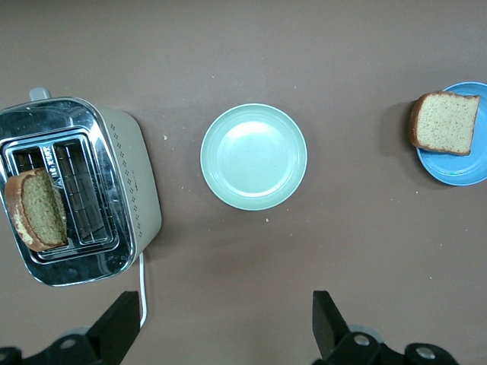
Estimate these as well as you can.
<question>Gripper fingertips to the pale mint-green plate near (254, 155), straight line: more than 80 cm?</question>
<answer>No.</answer>
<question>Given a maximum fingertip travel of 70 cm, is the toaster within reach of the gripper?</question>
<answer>Yes.</answer>
